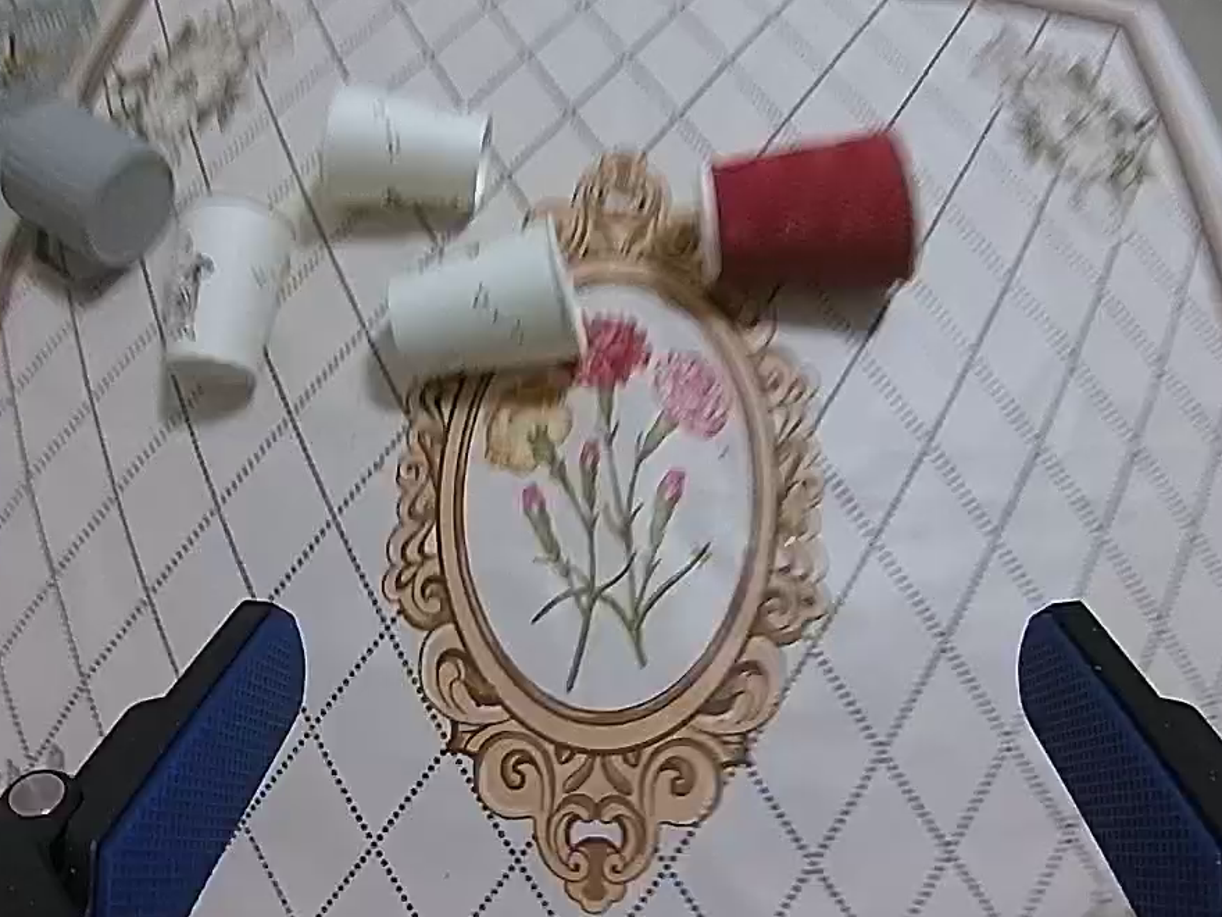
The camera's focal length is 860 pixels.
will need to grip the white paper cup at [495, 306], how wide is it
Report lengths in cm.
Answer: About 5.5 centimetres across.
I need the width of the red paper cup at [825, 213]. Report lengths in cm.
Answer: It measures about 7.0 centimetres.
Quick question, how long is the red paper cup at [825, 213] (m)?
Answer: 0.108 metres, roughly.
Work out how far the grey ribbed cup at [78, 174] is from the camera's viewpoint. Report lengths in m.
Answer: 0.395 metres.
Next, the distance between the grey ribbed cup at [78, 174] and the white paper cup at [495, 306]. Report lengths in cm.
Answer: Just about 26.6 centimetres.
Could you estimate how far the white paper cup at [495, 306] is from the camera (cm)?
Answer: Estimated at 39.1 centimetres.
